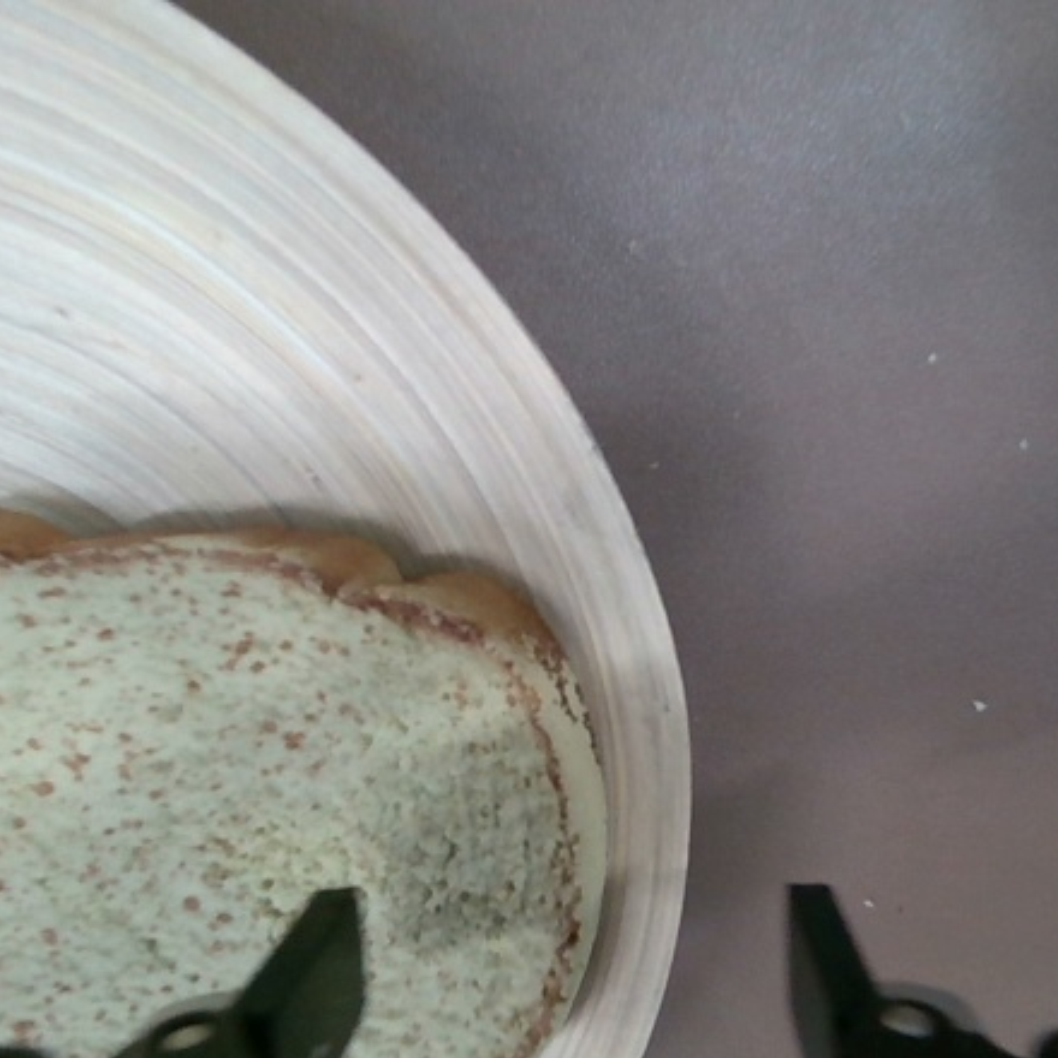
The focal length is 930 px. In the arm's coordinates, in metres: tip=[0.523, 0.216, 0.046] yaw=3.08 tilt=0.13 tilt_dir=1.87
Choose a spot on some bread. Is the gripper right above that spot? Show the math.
Bread: pixel (135, 744)
Going straight down, the gripper lands at: (574, 919)
Error right in the image: about -0.075 m
Error up in the image: about 0.032 m
Image right, in the arm's axes = (cos(yaw), sin(yaw)) = (cos(3.08), sin(3.08)) = (-0.998, 0.062)
Image up, in the arm's axes = (-sin(yaw), cos(yaw)) = (-0.062, -0.998)
Move = error right * image right + error up * image up = -0.075 * (-0.998, 0.062) + 0.032 * (-0.062, -0.998) = (0.073, -0.037) m
New position = tip + move = (0.523, 0.216) + (0.073, -0.037) = (0.596, 0.179) m
Length of the move = sqrt(0.073^2 + (-0.037)^2) = 0.082 m
Lined up (within 0.02 m)? 0.082 >= 0.02, so no
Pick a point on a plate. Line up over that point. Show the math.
Plate: pixel (157, 306)
Going straight down, the gripper lands at: (574, 919)
Error right in the image: about -0.070 m
Error up in the image: about 0.106 m
Image right, in the arm's axes = (cos(yaw), sin(yaw)) = (cos(3.08), sin(3.08)) = (-0.998, 0.062)
Image up, in the arm's axes = (-sin(yaw), cos(yaw)) = (-0.062, -0.998)
Move = error right * image right + error up * image up = -0.070 * (-0.998, 0.062) + 0.106 * (-0.062, -0.998) = (0.063, -0.110) m
New position = tip + move = (0.523, 0.216) + (0.063, -0.110) = (0.586, 0.106) m
Length of the move = sqrt(0.063^2 + (-0.110)^2) = 0.127 m
Lined up before moving (within 0.02 m)? 0.127 >= 0.02, so no
